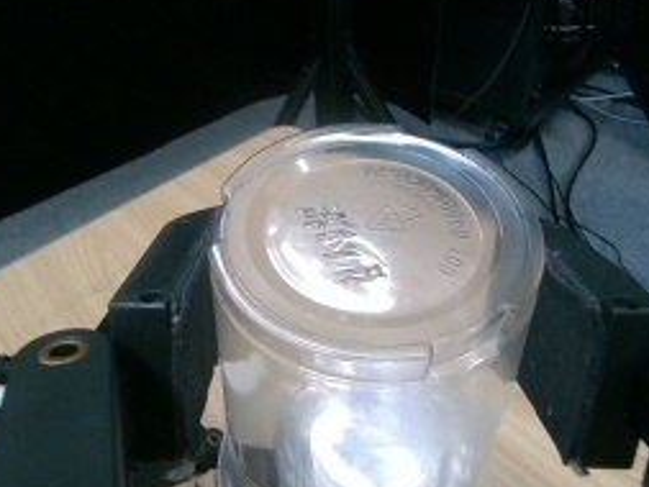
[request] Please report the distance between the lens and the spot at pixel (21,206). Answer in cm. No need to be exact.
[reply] Somewhere near 133 cm.
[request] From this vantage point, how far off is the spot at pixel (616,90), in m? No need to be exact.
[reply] Close to 1.87 m.
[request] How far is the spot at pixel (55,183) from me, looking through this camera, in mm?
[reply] About 1343 mm.
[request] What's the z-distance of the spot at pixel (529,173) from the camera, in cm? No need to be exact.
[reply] 159 cm.
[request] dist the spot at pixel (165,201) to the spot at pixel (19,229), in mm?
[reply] 1054 mm
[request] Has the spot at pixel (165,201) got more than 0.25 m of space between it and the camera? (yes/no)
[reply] yes
